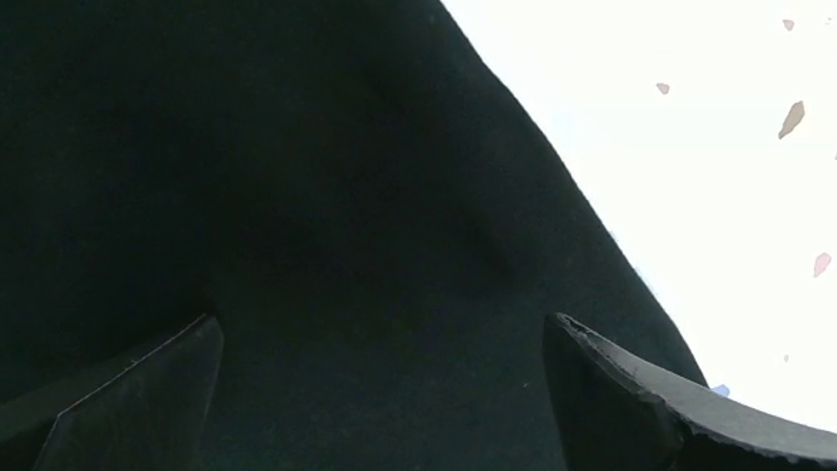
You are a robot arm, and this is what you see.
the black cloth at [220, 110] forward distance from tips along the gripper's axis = 25mm
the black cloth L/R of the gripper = Left
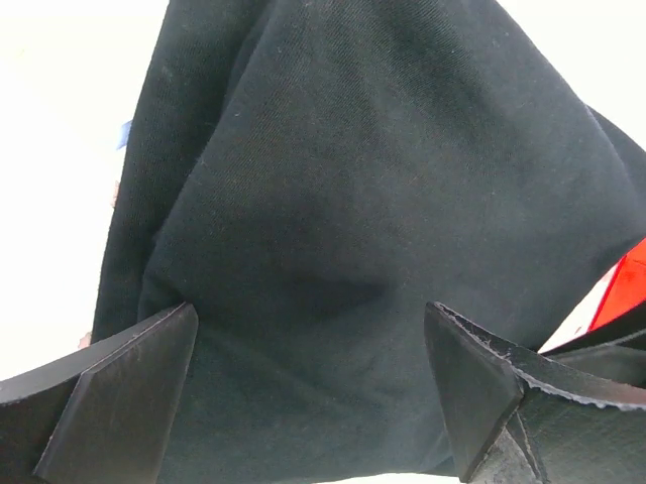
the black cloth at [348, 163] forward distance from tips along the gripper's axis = 30mm
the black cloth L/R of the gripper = Right
